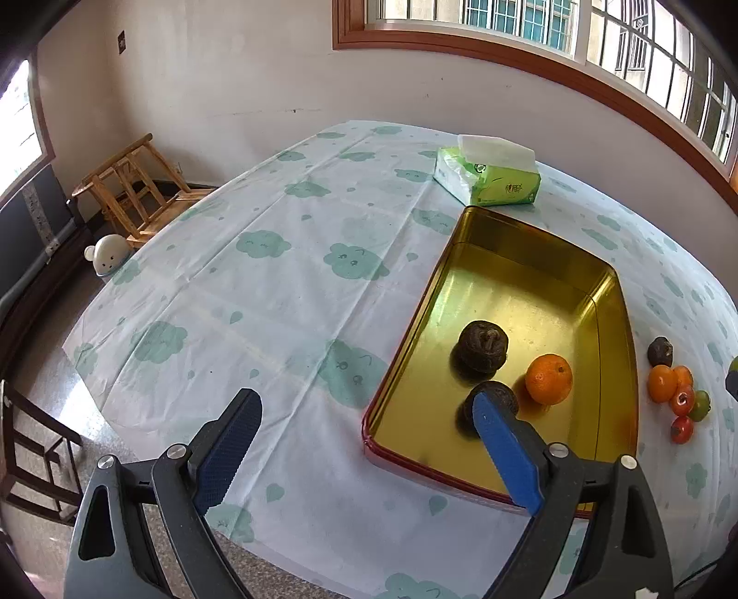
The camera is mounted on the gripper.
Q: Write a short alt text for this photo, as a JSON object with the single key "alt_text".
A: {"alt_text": "A gripper over a table with a gold tray, a tissue pack and several small round items on a cloud-patterned tablecloth"}
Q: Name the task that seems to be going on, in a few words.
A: Moving fruit-like items with a tray
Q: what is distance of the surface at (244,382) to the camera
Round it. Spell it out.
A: Nineteen centimetres
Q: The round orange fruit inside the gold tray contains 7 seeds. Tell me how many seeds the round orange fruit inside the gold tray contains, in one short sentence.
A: It contains 7 seeds.
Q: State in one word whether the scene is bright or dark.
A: Bright
